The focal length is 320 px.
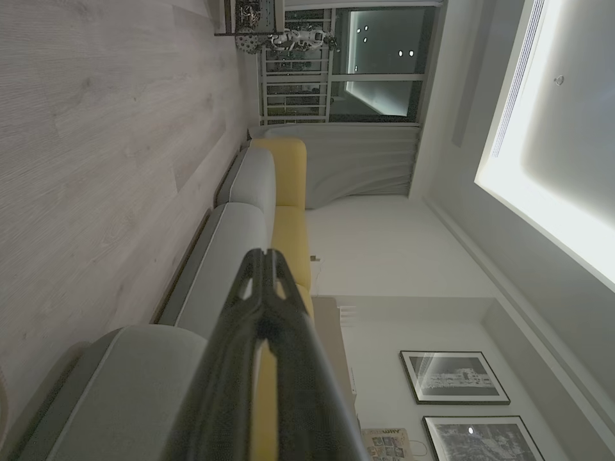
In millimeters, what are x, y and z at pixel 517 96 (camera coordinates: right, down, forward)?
(2022, -1298, 3135)

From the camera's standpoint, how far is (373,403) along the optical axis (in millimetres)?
2156

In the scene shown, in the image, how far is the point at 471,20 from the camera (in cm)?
345.8

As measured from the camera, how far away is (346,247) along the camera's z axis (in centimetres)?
321.1

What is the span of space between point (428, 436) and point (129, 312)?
6.465 ft

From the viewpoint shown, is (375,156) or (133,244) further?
(375,156)

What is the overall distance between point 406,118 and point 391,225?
149.4cm

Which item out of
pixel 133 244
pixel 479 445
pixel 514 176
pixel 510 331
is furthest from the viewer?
pixel 514 176

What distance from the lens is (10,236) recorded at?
499mm

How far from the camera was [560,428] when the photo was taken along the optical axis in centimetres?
209.3

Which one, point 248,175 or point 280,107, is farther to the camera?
point 280,107

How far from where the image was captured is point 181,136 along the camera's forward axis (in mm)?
1387

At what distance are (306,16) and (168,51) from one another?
2.644m

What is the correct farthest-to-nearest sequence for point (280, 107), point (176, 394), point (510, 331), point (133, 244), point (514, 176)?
1. point (280, 107)
2. point (514, 176)
3. point (510, 331)
4. point (133, 244)
5. point (176, 394)

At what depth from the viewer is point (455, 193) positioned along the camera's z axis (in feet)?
12.907

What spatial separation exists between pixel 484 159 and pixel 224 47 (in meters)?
2.768

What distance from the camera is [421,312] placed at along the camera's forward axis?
2776 millimetres

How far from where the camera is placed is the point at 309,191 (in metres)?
3.891

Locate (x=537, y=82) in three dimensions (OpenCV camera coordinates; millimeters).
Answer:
(2134, -1384, 3020)

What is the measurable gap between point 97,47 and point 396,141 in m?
3.625

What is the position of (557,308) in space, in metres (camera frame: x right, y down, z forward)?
(1.920, 0.601, 2.580)

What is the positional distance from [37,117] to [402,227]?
3.499 meters

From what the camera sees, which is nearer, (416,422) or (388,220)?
(416,422)
